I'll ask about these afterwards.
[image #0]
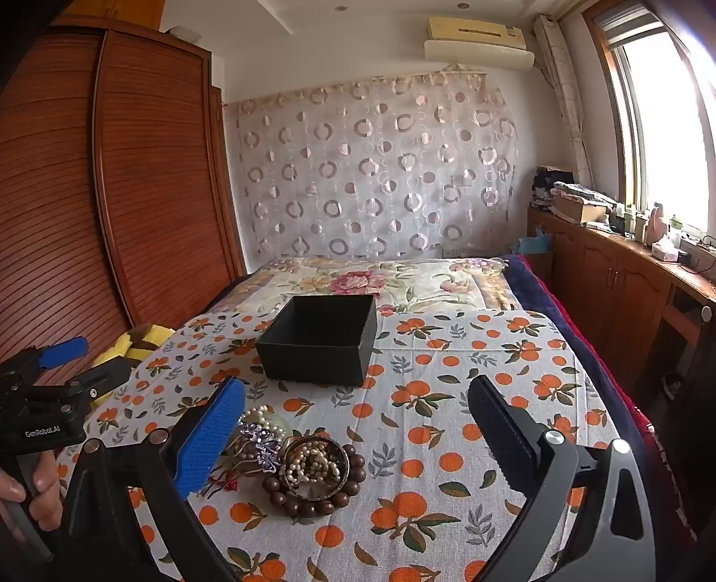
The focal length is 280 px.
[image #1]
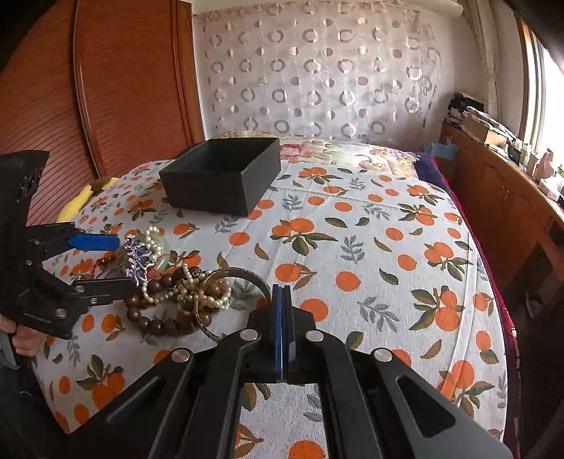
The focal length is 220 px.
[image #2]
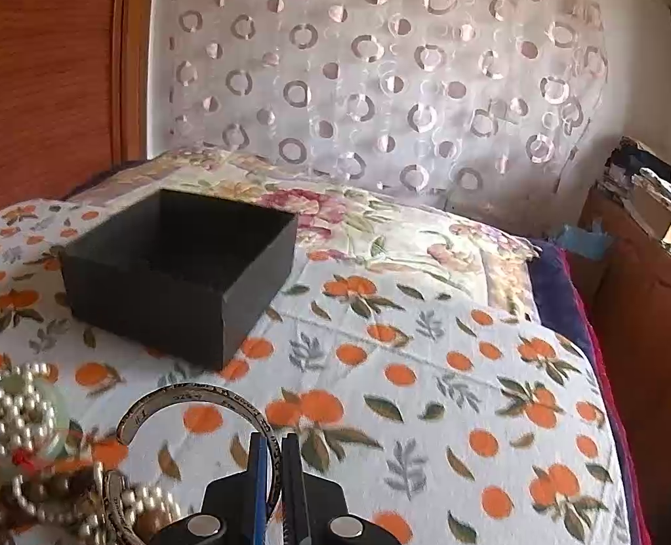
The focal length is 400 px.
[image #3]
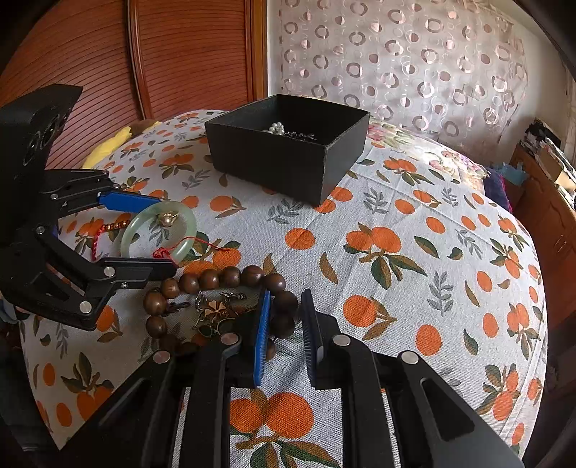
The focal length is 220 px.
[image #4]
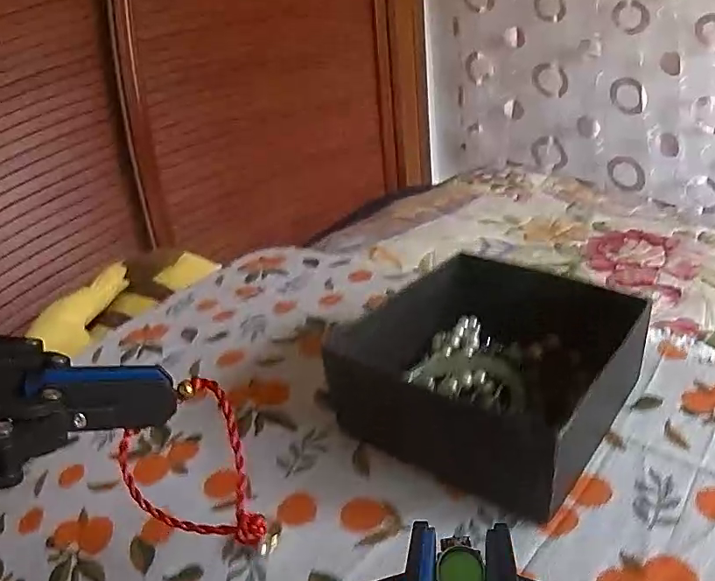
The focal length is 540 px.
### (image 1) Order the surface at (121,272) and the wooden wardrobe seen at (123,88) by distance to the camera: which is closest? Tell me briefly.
The surface at (121,272) is the nearer one.

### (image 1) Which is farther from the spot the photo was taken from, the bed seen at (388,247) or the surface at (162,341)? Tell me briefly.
The farther one is the bed seen at (388,247).

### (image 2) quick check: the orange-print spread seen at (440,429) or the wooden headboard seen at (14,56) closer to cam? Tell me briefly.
The orange-print spread sits closer.

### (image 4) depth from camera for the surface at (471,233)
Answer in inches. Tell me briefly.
It's 46.3 inches away.

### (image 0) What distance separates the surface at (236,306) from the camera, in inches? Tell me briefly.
Maybe 41.0 inches.

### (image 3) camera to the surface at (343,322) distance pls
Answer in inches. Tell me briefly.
About 4.8 inches.

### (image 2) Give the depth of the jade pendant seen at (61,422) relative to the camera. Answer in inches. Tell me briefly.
Around 6.5 inches.

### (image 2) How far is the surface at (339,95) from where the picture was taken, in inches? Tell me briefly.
It's 76.9 inches away.

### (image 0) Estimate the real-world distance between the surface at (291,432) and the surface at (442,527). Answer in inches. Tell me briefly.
Somewhere around 6.5 inches.

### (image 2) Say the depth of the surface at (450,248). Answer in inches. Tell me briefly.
45.2 inches, roughly.

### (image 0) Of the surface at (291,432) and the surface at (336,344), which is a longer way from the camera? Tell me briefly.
The surface at (336,344) is farther.

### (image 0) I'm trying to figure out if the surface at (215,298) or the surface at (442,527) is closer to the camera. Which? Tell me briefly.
The surface at (442,527) is nearer.

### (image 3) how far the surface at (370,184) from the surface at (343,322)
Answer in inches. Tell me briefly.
It comes to 5.8 inches.

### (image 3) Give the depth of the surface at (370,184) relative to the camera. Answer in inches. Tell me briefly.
8.2 inches, roughly.

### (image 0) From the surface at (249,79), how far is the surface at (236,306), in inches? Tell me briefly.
Around 84.2 inches.

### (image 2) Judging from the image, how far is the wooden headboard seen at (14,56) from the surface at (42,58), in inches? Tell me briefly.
Somewhere around 4.2 inches.

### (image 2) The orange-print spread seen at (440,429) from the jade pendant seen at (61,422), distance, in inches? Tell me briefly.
Estimated: 8.6 inches.

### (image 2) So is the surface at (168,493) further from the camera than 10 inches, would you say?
No

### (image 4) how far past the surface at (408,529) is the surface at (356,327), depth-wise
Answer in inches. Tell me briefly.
About 2.3 inches.

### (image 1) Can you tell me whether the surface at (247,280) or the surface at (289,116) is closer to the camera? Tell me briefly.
The surface at (247,280) is nearer.

